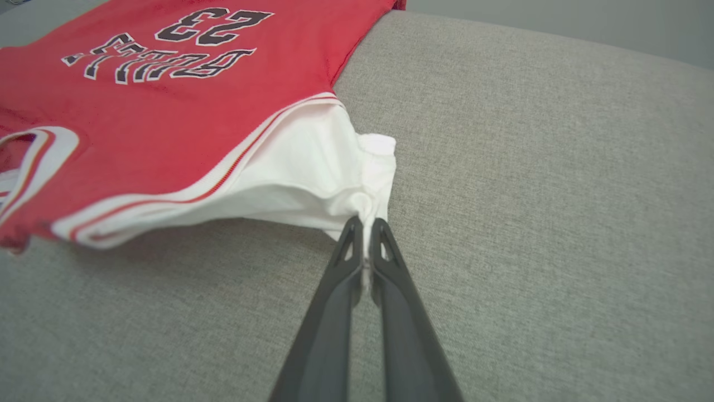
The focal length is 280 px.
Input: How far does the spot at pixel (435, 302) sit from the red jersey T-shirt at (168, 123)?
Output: 20.0 cm
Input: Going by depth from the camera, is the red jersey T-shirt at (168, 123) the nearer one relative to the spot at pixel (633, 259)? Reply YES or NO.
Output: NO
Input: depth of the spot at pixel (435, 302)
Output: 12.7 cm
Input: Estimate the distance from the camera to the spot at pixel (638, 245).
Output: 14.1 cm
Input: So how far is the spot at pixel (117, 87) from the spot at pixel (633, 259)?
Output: 35.6 cm
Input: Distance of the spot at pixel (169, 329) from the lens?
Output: 12.7 cm
